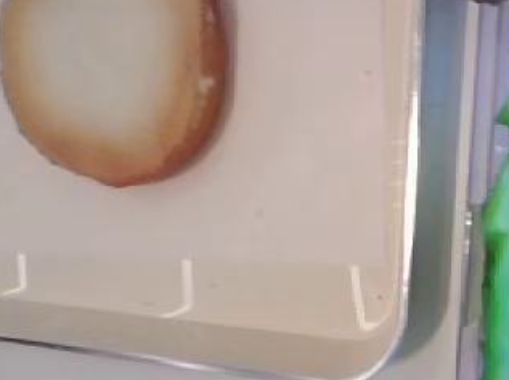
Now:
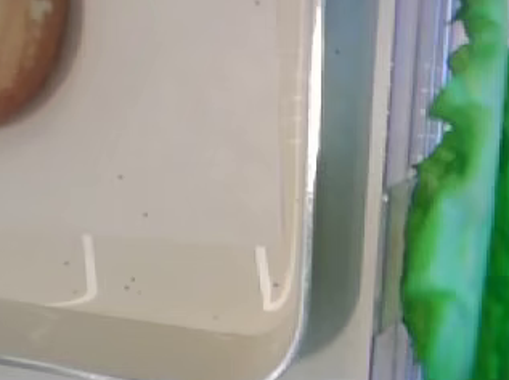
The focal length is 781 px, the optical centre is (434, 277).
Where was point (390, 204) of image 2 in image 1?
[474, 225]
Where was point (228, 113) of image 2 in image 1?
[344, 157]
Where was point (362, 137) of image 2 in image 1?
[450, 171]
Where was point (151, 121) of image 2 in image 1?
[285, 167]
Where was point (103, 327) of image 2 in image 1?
[243, 334]
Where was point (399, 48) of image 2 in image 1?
[479, 100]
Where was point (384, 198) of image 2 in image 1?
[468, 220]
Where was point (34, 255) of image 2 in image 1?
[190, 278]
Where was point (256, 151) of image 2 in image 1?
[366, 187]
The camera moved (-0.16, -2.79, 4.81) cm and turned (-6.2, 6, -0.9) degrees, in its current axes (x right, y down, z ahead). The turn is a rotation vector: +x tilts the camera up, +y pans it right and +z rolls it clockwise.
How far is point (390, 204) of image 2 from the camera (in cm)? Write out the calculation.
In image 1: (474, 225)
Lens distortion: small
Corrected for the turn = (474, 225) rotated by (6.2, -6, 0.9) degrees = (394, 139)
Shift in y = 139 - 204 = -65 px
Pixels from centre = 139 - 277 = -138 px
Depth = (focal length * move down - pixels from centre * move ahead) / shift = (781 * (-2.79) - (-138) * 4.81) / (-65) = (-2178.99 - (-663.78)) / (-65) = -1515.21 / (-65) = 23.3 cm
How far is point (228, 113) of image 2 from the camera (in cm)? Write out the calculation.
In image 1: (344, 157)
Lens distortion: small
Corrected for the turn = (344, 157) rotated by (6.2, -6, 0.9) degrees = (259, 63)
Shift in y = 63 - 113 = -50 px
Pixels from centre = 63 - 277 = -214 px
Depth = (focal length * move down - pixels from centre * move ahead) / shift = (781 * (-2.79) - (-214) * 4.81) / (-50) = (-2178.99 - (-1029.34)) / (-50) = -1149.65 / (-50) = 23.0 cm
